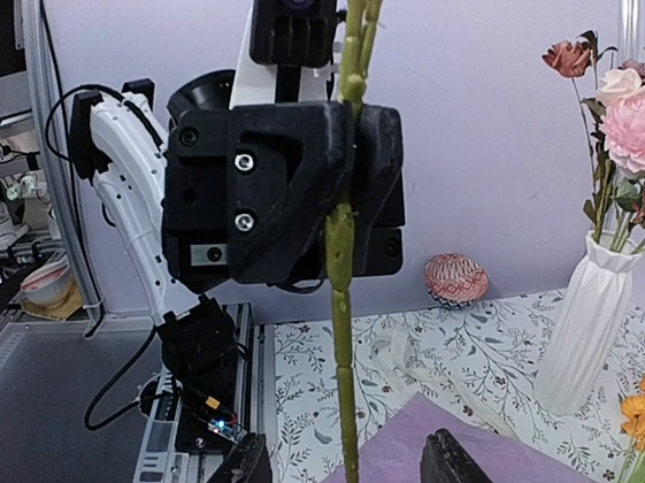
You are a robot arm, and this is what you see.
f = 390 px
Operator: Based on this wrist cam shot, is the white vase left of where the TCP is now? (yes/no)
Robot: No
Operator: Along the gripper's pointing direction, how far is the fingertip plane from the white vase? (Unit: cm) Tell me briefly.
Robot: Looks like 23.5 centimetres.
